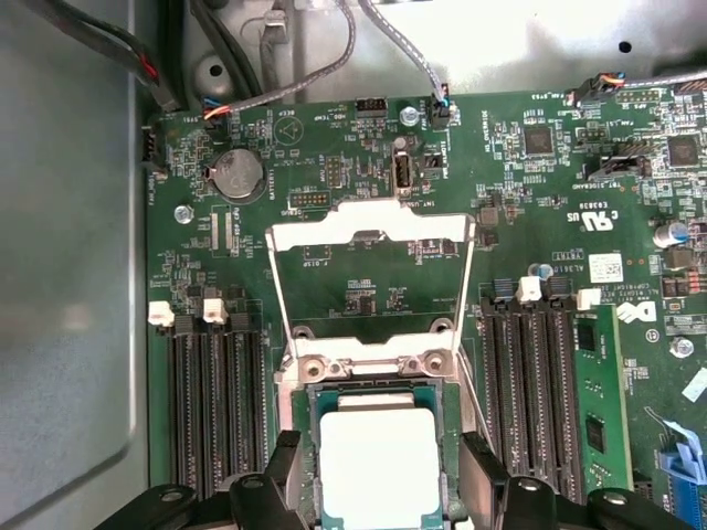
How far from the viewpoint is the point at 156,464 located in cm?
17.0

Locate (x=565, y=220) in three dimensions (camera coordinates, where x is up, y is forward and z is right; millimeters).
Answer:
(20, 175, 86)

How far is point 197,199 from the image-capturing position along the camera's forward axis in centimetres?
18.0

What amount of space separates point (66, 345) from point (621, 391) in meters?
0.174

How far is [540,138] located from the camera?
7.01 inches

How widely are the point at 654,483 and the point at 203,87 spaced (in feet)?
0.820

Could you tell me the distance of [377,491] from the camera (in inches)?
6.32

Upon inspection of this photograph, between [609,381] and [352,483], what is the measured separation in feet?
0.315

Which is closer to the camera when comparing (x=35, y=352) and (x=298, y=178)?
(x=35, y=352)

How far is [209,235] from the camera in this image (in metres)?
0.179

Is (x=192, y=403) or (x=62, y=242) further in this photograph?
(x=192, y=403)

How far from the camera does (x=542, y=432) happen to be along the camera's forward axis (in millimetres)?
165

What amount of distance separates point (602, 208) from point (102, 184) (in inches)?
7.56

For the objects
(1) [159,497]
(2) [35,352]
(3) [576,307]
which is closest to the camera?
(1) [159,497]

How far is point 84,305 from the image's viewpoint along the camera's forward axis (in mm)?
143

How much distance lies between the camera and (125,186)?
0.171m

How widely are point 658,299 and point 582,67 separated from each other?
0.107m

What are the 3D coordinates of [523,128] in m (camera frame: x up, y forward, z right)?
(0.058, 0.179, 0.070)

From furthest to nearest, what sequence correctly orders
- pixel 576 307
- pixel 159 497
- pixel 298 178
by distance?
1. pixel 298 178
2. pixel 576 307
3. pixel 159 497

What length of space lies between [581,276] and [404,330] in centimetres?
7.4

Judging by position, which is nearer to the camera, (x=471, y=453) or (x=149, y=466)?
(x=471, y=453)

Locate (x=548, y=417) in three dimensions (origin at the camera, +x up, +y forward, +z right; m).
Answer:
(-0.056, 0.165, 0.075)

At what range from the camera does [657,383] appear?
0.169m
